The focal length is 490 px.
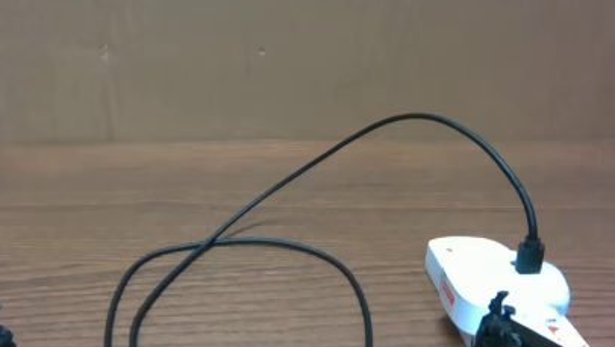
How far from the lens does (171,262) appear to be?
0.402 metres

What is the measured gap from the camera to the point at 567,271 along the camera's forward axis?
1.402ft

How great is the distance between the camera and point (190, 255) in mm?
409

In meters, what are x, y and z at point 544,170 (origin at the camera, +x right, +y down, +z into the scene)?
(0.261, -0.004, 0.589)

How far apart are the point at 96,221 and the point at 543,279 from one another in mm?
367

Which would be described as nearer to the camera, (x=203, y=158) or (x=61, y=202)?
(x=61, y=202)

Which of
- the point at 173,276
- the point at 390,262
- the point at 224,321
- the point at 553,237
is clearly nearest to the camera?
the point at 224,321

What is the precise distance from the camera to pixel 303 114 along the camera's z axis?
2.061ft

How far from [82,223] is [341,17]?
1.205ft

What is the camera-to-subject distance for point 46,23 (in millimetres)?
544

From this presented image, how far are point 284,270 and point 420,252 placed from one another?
119 mm

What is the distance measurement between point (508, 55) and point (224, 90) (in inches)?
13.47

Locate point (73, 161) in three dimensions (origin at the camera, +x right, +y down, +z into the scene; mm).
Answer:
(-282, -14, 559)

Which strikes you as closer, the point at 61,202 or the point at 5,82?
the point at 61,202

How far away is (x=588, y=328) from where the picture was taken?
371mm

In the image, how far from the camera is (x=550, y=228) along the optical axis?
48.3 cm

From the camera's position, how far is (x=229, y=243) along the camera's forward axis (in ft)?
1.422

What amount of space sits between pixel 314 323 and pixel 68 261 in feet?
0.695

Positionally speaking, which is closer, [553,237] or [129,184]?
[553,237]

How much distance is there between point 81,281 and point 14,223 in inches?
4.94

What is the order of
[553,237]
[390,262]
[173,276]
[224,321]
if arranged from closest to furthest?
[224,321] → [173,276] → [390,262] → [553,237]

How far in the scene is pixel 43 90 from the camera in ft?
1.896

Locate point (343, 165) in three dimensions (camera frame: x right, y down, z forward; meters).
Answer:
(0.039, -0.009, 0.580)
